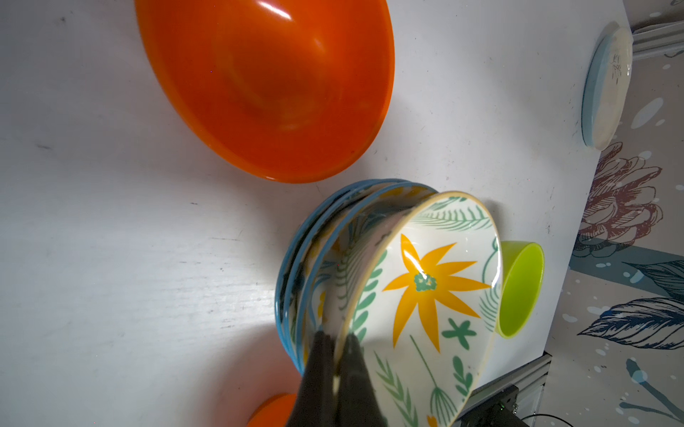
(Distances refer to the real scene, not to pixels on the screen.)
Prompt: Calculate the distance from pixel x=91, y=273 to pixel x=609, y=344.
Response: 89.8 centimeters

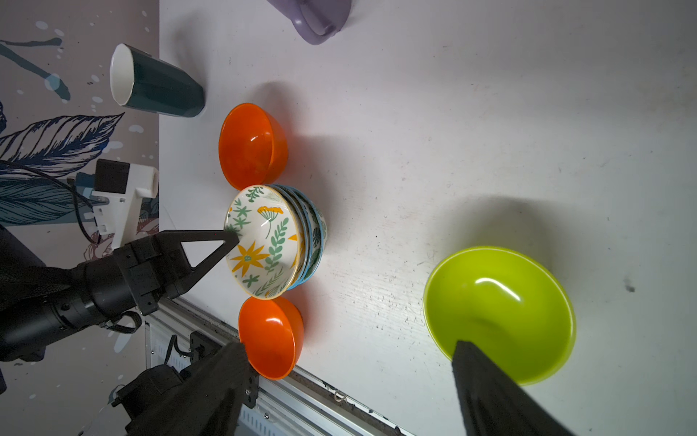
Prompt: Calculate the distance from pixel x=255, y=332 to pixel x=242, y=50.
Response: 41.7 centimeters

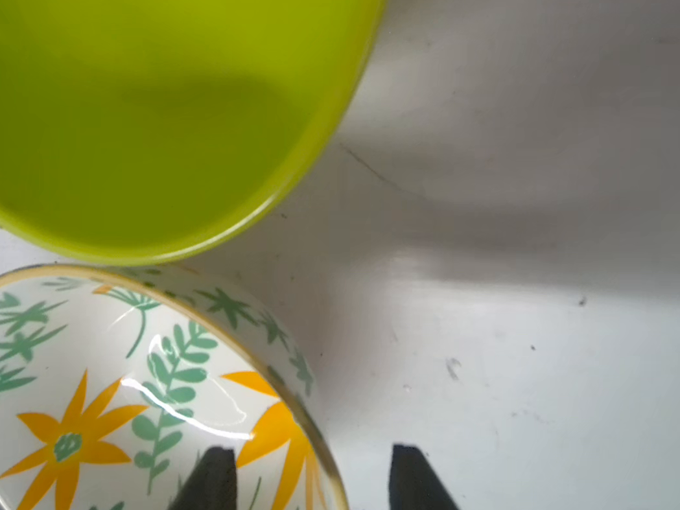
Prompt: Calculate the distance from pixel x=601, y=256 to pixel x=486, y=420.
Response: 6.2 centimeters

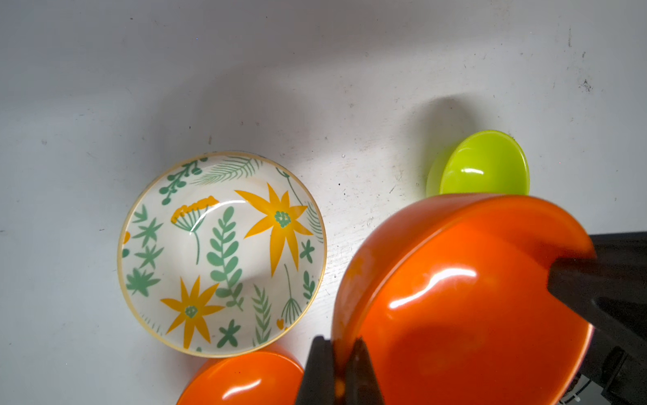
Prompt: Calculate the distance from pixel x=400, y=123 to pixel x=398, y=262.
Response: 24.4 centimeters

